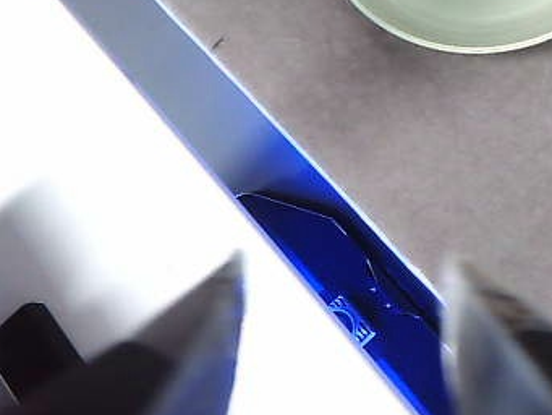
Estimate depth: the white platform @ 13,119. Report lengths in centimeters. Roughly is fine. 48 cm
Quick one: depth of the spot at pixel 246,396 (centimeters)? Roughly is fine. 41 cm
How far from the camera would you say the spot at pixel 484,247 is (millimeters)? 393 mm
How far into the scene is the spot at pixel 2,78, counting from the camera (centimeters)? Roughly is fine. 49 cm
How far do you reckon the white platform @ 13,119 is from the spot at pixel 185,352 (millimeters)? 419 mm
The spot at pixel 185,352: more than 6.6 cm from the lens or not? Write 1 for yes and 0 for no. 1
